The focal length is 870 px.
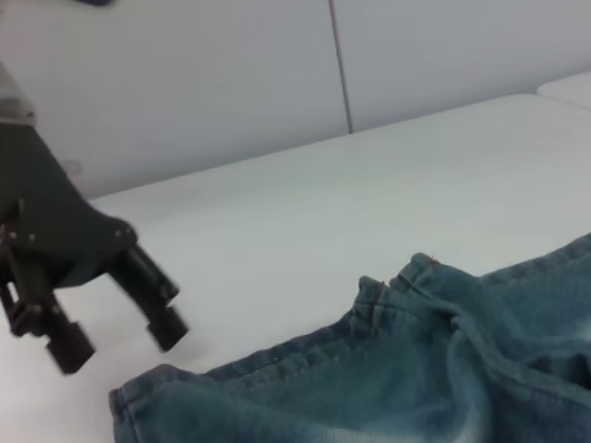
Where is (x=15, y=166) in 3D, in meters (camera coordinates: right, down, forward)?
(-0.143, -0.028, 0.457)

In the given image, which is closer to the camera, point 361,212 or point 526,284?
point 526,284

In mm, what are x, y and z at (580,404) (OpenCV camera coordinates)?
(114, 74, 349)

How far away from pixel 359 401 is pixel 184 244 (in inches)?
11.53

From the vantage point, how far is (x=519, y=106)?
2.832 ft

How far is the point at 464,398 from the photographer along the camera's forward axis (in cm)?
37.4

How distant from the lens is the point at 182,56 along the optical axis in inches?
32.66

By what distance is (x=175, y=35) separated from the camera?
32.33 inches

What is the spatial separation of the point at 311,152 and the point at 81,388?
406mm

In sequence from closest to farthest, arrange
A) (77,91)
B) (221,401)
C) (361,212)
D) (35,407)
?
(221,401) < (35,407) < (361,212) < (77,91)

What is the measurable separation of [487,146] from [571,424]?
45.0 cm

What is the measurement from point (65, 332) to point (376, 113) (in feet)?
1.76

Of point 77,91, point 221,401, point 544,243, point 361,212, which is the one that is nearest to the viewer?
point 221,401

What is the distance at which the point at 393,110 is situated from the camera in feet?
2.96

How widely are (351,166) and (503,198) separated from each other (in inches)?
6.75

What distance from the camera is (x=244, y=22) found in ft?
2.74

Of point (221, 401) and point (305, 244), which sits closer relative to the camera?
point (221, 401)

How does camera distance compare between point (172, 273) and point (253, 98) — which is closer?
point (172, 273)

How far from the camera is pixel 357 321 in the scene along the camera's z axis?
459mm

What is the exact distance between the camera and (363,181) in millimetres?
736

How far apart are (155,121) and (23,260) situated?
0.42m

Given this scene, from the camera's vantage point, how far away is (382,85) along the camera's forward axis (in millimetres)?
891

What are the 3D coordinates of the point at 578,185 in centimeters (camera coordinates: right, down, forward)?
(21.0, -2.7, 64.3)
